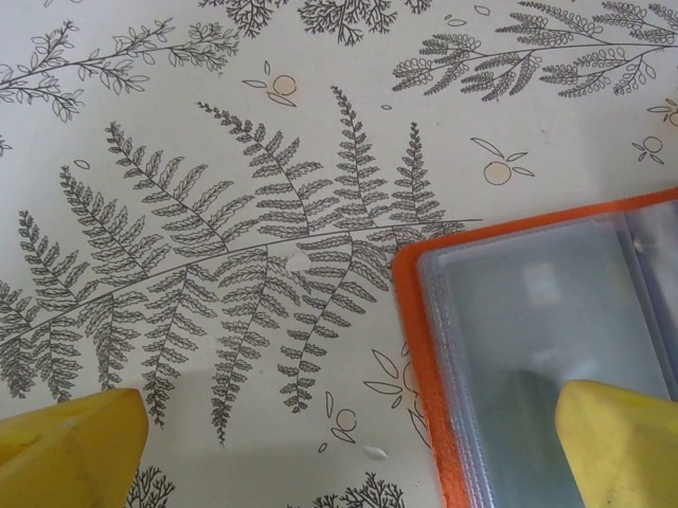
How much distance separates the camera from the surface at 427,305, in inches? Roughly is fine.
5
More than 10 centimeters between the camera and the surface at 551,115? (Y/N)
Y
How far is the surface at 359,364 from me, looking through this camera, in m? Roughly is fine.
0.12
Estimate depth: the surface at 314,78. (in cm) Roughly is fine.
13
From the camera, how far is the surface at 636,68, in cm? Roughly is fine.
14
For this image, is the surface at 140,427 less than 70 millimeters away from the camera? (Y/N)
N
